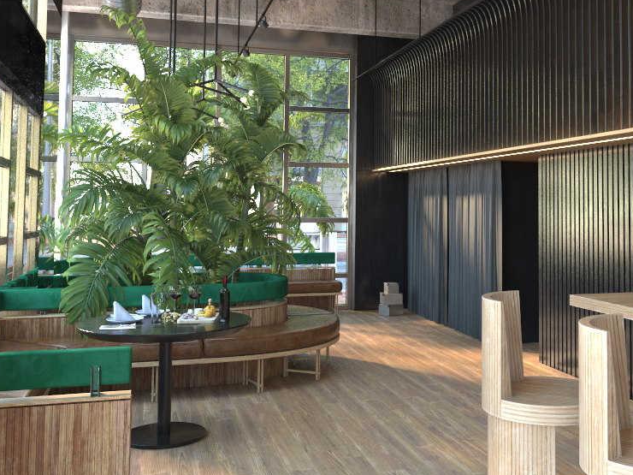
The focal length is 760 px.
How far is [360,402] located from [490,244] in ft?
9.71

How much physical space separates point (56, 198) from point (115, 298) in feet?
14.1

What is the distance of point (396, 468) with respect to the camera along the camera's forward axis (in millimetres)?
4508

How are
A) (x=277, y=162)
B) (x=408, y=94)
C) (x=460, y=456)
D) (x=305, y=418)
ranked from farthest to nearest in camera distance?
(x=277, y=162), (x=408, y=94), (x=305, y=418), (x=460, y=456)

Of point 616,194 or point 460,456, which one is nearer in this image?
point 460,456

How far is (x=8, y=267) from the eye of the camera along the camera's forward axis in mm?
6424

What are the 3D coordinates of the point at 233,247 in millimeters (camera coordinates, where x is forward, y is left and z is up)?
(11033, 1152, -132)

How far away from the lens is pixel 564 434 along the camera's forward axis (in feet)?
16.6

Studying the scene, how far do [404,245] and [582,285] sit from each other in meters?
4.90

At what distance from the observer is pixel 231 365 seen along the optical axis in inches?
265

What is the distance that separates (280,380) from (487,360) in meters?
3.79

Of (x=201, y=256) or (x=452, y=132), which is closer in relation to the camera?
(x=201, y=256)

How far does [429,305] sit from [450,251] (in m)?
1.00

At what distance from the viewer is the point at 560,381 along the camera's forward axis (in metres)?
3.45

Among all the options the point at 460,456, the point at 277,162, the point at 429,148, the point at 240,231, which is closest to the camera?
the point at 460,456

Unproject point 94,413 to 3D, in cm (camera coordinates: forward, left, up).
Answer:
(369, 99, -79)

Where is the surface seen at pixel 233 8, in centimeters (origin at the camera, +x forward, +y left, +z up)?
(1001, 110, 302)

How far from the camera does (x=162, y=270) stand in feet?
20.2

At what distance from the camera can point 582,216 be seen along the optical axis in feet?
21.4

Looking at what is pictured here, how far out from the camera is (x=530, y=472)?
3113 mm

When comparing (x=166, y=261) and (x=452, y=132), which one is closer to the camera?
(x=166, y=261)

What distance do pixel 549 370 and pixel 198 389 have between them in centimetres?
315

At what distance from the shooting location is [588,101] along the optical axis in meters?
5.53
